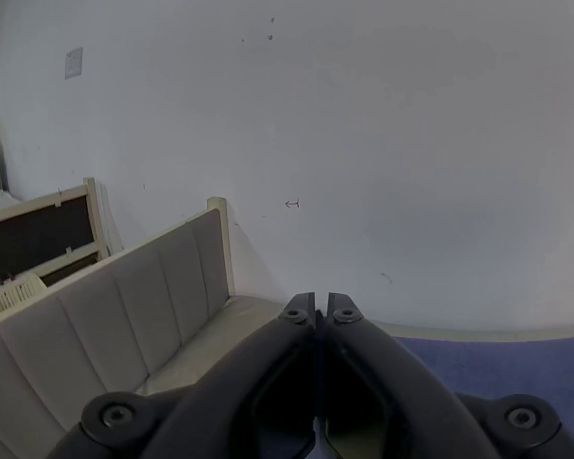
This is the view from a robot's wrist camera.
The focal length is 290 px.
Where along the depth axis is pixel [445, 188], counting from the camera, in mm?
Estimated at 755 millimeters.
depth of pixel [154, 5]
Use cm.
It's roughly 90.8 centimeters from the lens.
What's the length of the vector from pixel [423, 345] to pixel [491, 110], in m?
It's about 0.739 meters.
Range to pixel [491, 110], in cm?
It's about 61.8 centimeters away.
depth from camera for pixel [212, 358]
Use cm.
The depth is 83.9 centimeters.
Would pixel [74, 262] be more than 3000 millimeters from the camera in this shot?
No
